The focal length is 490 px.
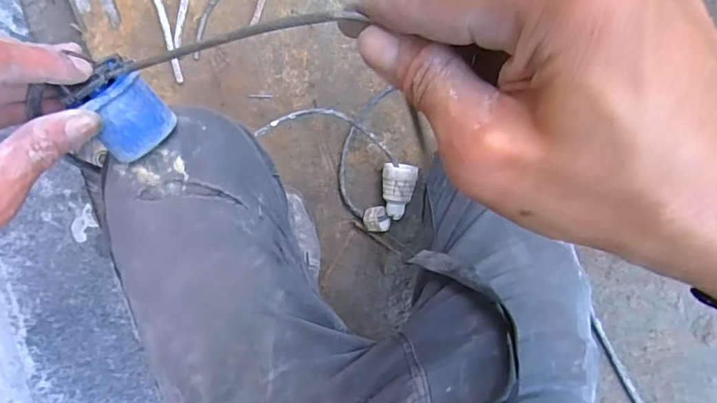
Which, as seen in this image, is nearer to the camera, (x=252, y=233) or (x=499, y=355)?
(x=252, y=233)

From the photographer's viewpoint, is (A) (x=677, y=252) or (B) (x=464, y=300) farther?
(B) (x=464, y=300)

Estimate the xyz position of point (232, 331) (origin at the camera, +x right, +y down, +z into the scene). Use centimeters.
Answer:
(-8.2, 8.6, 32.2)

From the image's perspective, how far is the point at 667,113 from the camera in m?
0.121

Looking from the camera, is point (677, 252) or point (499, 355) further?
point (499, 355)

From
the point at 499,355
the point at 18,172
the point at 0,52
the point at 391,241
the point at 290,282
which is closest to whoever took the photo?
the point at 0,52

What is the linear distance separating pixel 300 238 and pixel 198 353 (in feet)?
1.271

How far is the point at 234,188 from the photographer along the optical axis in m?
0.318

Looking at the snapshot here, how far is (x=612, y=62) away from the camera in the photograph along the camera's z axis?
118mm

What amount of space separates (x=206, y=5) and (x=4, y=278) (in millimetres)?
505

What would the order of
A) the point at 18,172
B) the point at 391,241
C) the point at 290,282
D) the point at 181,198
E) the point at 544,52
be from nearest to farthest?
the point at 544,52
the point at 18,172
the point at 181,198
the point at 290,282
the point at 391,241

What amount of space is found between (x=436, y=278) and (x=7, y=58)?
361 millimetres

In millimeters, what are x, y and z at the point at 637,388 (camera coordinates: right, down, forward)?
(375, 251, 660)

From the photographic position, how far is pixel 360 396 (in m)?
0.387

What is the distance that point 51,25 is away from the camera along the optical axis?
2.811ft

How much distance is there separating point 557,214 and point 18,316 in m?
0.788

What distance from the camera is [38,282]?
71.8cm

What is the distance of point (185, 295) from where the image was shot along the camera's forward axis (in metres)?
0.311

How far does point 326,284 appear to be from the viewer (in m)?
0.759

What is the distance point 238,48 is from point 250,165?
505mm

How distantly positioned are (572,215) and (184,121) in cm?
25.3

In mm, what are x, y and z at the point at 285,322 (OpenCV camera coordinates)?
(-52, 86, 349)

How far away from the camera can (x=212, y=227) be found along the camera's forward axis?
0.307m
